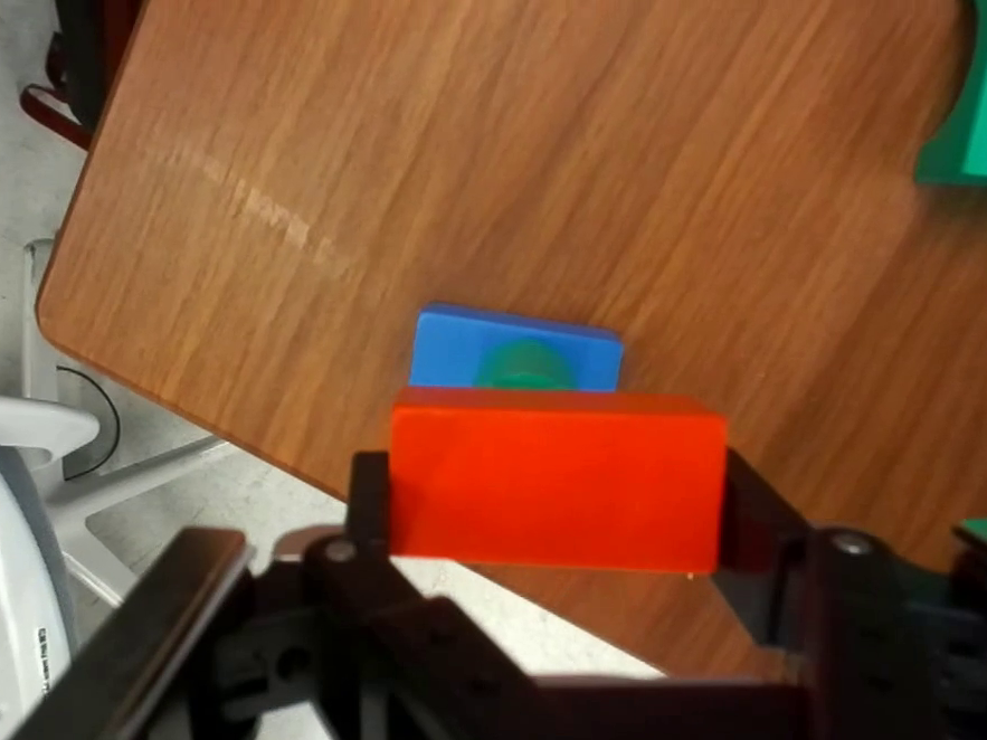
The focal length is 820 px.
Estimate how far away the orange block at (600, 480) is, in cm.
14.6
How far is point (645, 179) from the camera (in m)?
0.243
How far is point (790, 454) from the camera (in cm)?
25.1
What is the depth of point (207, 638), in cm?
10.2
